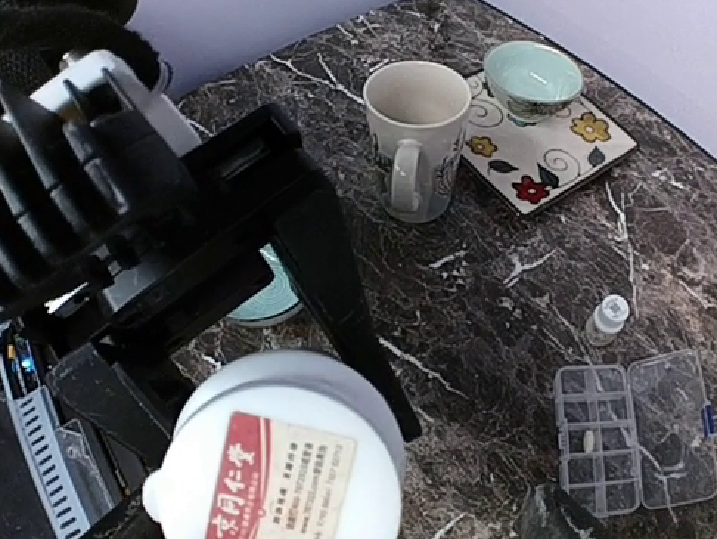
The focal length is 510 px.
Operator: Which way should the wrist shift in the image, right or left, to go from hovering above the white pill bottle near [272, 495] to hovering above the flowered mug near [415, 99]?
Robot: Right.
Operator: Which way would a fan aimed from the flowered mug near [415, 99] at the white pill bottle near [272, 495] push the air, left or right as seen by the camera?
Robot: Left.
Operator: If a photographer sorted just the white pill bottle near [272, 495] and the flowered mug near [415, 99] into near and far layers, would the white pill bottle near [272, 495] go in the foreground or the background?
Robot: The foreground.
